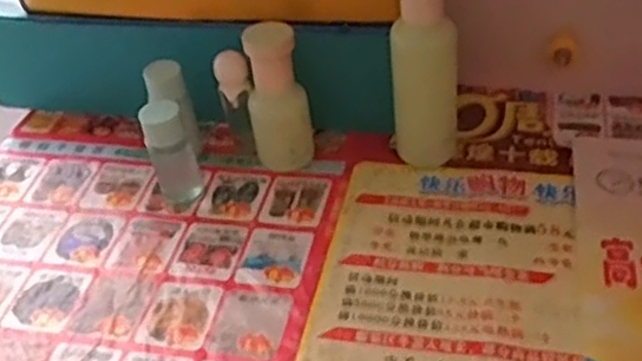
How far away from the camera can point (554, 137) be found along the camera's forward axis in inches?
23.01

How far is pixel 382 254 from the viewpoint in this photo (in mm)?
511

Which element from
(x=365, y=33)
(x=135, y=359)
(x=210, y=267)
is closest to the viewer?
(x=135, y=359)

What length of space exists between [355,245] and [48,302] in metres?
0.20

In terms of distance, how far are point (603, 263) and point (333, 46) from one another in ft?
0.82

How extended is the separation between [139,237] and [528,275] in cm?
26.1

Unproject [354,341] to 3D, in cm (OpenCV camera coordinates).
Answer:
(2.0, 9.4, 46.1)

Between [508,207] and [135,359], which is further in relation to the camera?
[508,207]

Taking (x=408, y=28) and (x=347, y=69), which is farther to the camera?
(x=347, y=69)

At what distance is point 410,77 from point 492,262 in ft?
0.45

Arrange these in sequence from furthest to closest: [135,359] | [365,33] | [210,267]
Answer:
[365,33]
[210,267]
[135,359]

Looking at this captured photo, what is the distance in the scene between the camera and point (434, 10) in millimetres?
490

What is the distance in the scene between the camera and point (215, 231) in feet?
1.77

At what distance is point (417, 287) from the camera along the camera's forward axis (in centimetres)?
48.7

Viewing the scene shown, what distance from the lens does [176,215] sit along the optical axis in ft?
1.84

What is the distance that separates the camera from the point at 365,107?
60.2 cm

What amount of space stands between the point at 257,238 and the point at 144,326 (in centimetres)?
9.4

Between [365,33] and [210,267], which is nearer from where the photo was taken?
[210,267]

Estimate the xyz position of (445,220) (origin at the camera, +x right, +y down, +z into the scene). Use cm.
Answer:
(8.5, 2.7, 53.1)

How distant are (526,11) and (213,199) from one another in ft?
0.97

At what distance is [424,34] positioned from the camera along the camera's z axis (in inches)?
19.83

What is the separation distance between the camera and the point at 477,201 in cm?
54.0

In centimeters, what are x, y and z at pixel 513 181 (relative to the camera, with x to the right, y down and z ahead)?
(13.7, 0.0, 55.2)
